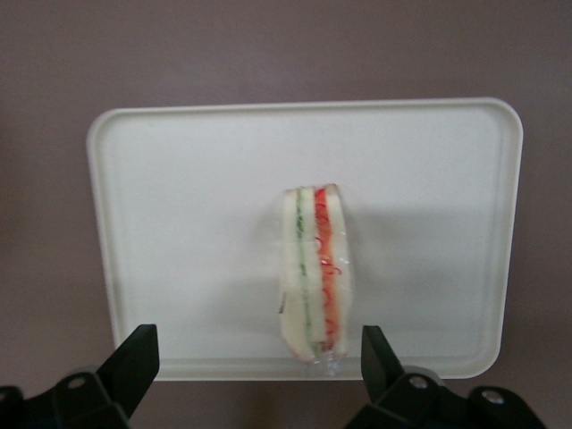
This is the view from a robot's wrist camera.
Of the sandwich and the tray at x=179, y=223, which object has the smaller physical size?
sandwich
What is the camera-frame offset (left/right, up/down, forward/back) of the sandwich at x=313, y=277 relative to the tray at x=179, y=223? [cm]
12.1 to the right, 3.7 down, 7.8 back
